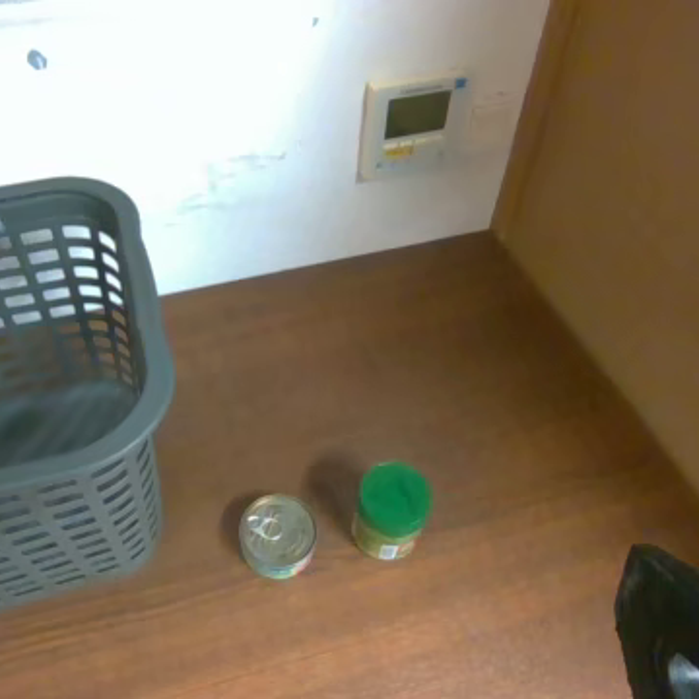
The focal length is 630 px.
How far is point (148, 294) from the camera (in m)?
0.468
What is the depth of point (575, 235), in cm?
77.9
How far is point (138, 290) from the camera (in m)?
0.468
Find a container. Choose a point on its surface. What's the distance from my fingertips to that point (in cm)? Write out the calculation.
Where the fingertips would meet: at (294, 578), depth ≈ 9.5 cm
Container: at (393, 498), depth ≈ 57.5 cm
Ahead = object depth - fingertip depth = 57.5 - 9.5 = 48.0 cm
Right of the fingertips ≈ 9.0 cm
Down from the fingertips ≈ 10.3 cm
Straight-line distance = √(ahead² + right² + down²) = √(48.0² + 9.0² + 10.3²) = 49.9 cm
